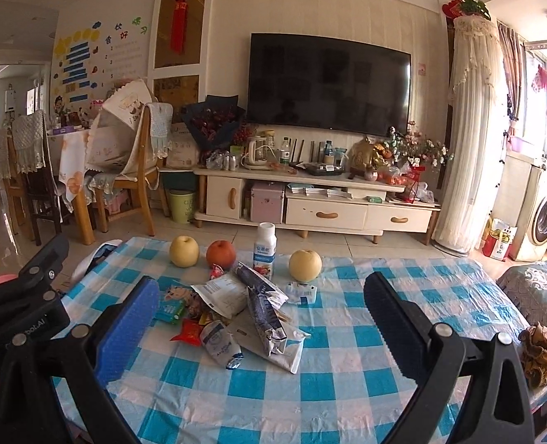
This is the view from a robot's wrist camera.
Q: The point at (116, 249) or the point at (409, 27), which one's closer?
A: The point at (116, 249) is the nearer one.
Q: Between the point at (460, 229) and the point at (397, 284), how far is it? Roughly is fine.
A: roughly 1.4 meters
Q: Camera-to-point at (230, 70) range? Roughly is fine.
A: Approximately 1.6 meters.
